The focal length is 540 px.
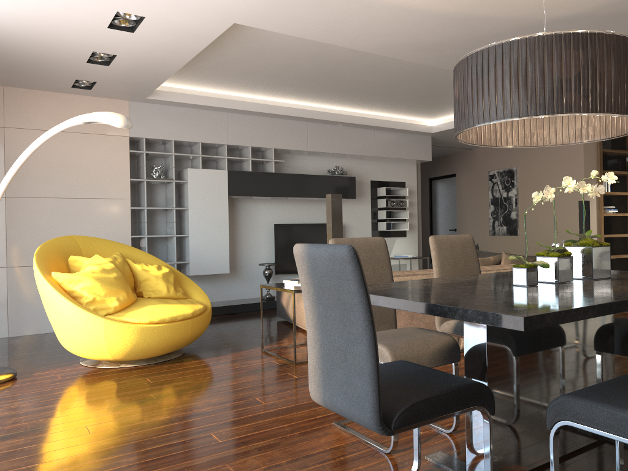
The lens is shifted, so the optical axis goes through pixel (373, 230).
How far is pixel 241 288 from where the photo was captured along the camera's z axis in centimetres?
720

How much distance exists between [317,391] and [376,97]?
5517 millimetres

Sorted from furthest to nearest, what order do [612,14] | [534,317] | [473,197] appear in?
1. [473,197]
2. [612,14]
3. [534,317]

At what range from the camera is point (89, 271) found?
404 cm

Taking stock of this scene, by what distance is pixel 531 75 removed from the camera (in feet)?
6.56

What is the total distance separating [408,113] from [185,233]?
3538mm

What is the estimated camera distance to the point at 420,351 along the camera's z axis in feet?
8.09

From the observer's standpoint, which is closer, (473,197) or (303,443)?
(303,443)

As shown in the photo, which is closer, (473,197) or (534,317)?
(534,317)

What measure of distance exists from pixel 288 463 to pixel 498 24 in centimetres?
327

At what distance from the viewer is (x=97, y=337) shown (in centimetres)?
374

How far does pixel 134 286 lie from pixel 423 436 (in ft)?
10.2

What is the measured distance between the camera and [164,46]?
432 cm

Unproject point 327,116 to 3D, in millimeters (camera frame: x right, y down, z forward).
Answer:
(-616, -1546, 7321)

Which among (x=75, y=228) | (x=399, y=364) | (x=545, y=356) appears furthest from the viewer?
(x=75, y=228)

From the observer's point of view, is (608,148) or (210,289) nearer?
(210,289)

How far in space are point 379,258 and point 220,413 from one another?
124cm

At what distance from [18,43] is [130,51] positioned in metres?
0.80

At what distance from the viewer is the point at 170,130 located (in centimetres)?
630

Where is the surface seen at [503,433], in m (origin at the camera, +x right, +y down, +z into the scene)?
(0.51, 0.80, 2.11)

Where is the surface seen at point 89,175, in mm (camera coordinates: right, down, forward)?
(-3056, -592, 5804)

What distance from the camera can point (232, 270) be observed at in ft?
23.4

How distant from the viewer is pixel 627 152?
27.1 feet
